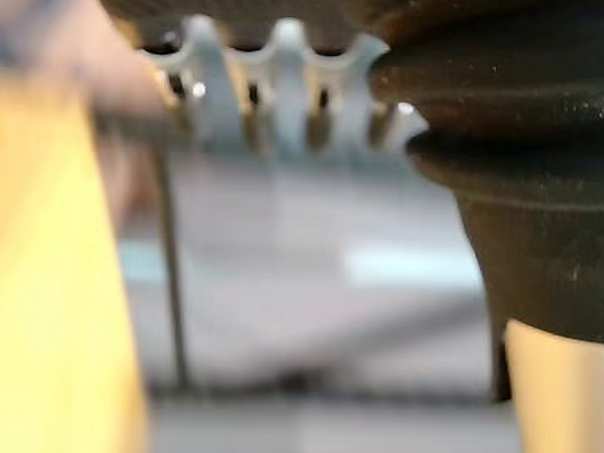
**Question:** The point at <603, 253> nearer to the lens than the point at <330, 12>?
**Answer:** yes

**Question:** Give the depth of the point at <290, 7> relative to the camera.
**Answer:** 3.4 in

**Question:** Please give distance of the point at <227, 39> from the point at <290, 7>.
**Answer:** 1.0 in

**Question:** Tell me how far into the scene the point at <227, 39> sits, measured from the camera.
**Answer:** 4.1 in

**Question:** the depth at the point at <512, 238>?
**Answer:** 2.6 in

